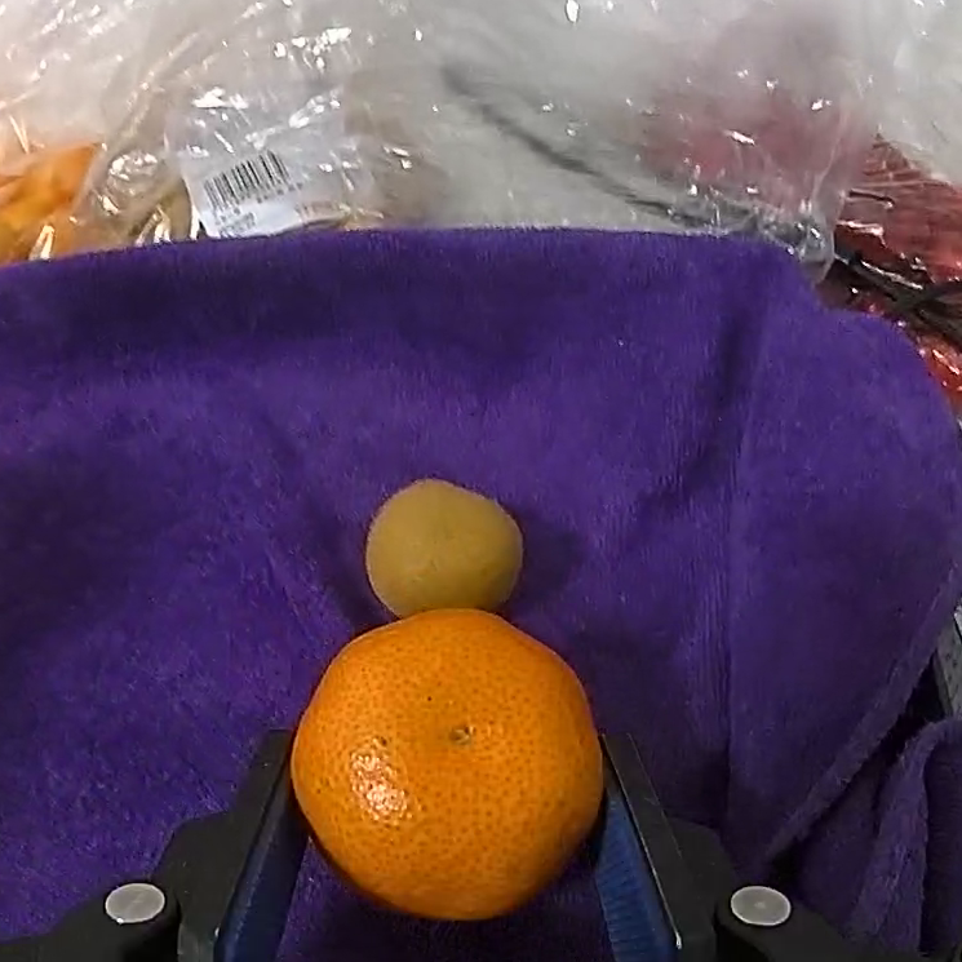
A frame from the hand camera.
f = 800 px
To place the purple towel seen at <106, 481> at the orange seen at <443, 759>, the robot would have to move it horizontally to the right in the image.
Distance to the camera of the orange seen at <443, 759>, compared with the purple towel seen at <106, 481>: closer.
Vertical direction of the purple towel seen at <106, 481> from the orange seen at <443, 759> in the frame: up
